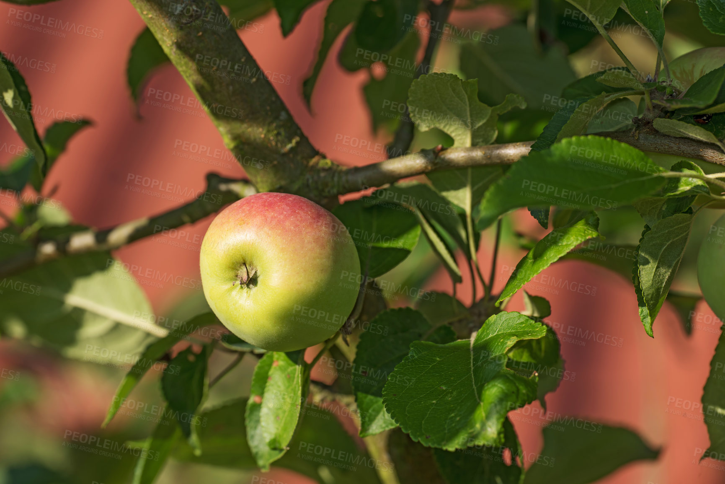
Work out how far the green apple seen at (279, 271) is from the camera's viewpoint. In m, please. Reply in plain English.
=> About 0.310 metres.
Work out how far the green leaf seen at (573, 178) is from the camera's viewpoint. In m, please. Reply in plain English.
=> About 0.257 metres.
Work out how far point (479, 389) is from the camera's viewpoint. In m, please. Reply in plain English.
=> About 0.293 metres.
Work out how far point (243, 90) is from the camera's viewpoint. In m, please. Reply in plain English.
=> About 0.350 metres.
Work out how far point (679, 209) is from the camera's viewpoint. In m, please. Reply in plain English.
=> About 0.294 metres.
